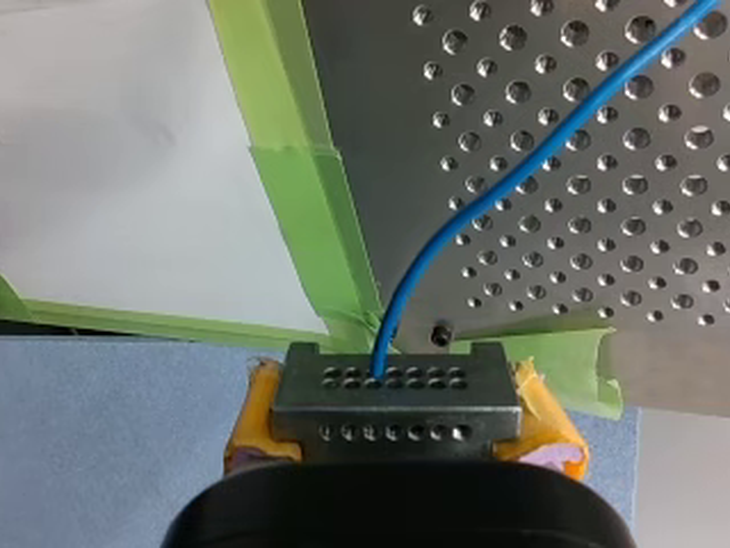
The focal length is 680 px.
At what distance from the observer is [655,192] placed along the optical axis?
0.843ft

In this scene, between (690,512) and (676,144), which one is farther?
(690,512)

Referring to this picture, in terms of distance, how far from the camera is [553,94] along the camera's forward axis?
0.24m

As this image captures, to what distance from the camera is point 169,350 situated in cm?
46.8

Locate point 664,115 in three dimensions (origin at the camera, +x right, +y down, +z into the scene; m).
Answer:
(0.104, -0.055, 0.237)

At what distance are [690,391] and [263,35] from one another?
251 millimetres

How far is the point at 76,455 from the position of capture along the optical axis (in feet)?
1.76

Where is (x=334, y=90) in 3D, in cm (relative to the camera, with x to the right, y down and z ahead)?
(-1.2, -7.2, 27.2)

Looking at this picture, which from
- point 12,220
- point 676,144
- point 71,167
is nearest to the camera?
point 676,144

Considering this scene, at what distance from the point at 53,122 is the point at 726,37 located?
30.0 centimetres

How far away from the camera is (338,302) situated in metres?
0.37

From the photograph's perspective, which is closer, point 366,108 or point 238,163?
point 366,108

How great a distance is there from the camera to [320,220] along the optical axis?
0.33m

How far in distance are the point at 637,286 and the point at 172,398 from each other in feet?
1.09

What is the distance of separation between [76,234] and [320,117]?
201 mm

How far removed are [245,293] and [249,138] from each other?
0.11 metres

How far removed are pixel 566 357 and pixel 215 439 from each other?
10.96 inches

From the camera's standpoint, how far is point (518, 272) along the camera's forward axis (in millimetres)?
309

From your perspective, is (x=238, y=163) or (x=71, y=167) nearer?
(x=238, y=163)

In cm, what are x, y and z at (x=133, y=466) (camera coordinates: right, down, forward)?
(-17.7, 14.8, 52.9)

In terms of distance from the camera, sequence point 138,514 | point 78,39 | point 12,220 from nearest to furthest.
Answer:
point 78,39 → point 12,220 → point 138,514

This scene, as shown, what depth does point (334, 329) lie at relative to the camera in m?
0.39

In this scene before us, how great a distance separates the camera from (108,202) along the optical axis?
37.7 centimetres
